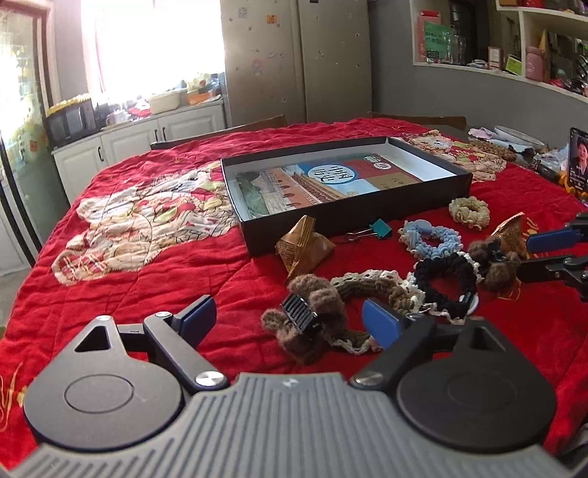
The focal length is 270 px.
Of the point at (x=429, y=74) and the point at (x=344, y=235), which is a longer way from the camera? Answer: The point at (x=429, y=74)
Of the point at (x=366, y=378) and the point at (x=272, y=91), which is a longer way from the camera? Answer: The point at (x=272, y=91)
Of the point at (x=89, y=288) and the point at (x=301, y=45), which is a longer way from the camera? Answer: The point at (x=301, y=45)
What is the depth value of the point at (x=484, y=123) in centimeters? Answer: 93.0 centimetres
